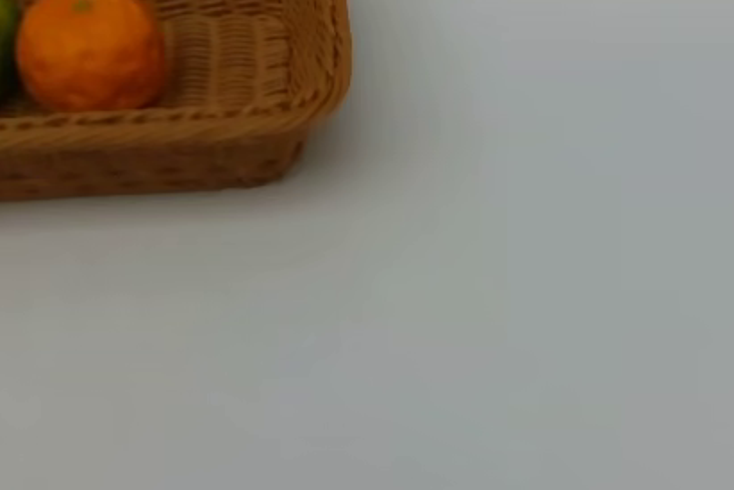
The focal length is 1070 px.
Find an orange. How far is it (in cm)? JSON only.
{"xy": [90, 42], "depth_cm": 52.7}
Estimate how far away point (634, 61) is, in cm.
60.6
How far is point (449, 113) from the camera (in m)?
0.582
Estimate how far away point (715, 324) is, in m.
0.477
